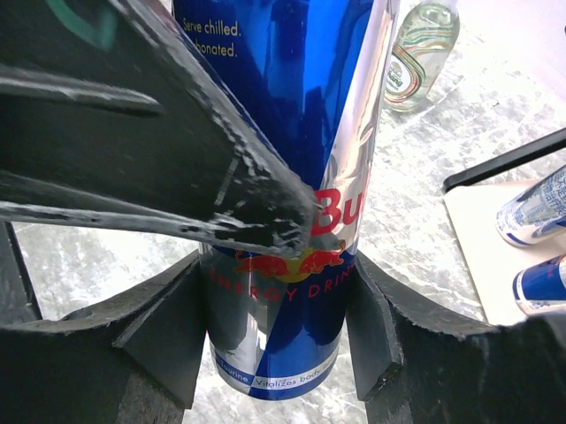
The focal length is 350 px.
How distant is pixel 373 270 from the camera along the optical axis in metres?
0.111

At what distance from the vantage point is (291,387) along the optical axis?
12.0 cm

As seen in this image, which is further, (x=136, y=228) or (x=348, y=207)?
(x=348, y=207)

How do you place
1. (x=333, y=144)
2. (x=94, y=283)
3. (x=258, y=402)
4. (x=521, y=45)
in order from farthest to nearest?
(x=521, y=45) → (x=94, y=283) → (x=258, y=402) → (x=333, y=144)

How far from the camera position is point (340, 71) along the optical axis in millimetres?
75

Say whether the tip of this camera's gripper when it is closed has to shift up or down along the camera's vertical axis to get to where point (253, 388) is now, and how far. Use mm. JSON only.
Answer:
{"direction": "down", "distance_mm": 43}

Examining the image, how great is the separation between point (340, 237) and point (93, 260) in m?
0.360

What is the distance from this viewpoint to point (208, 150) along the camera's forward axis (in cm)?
6.2

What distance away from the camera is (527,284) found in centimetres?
33.1

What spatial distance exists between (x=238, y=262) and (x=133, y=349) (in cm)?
3.5

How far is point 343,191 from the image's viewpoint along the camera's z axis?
0.300 feet

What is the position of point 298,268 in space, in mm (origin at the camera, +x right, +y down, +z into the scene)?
(3, 17, 98)

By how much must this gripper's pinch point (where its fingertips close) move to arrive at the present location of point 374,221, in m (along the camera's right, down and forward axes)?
(0.105, -0.005, 0.257)

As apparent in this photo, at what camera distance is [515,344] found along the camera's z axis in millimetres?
38

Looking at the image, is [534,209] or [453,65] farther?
[453,65]

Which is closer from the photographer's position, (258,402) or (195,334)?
(195,334)

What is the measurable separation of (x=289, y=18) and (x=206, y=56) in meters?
0.019

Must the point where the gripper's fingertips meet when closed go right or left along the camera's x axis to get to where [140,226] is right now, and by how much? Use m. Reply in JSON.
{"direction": "left", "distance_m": 0.024}

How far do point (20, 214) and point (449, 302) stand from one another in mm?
391

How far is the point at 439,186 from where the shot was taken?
429 mm

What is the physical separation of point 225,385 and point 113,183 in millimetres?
317

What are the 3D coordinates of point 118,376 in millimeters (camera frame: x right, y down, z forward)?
(-33, 32, 67)

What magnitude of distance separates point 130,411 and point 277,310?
0.045 metres

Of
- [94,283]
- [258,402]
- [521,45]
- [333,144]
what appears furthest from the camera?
[521,45]

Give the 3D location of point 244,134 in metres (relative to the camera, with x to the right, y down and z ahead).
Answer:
(-0.008, -0.013, 0.061)

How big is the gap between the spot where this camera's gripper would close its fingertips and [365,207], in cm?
28.2

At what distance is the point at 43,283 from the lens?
36.2 cm
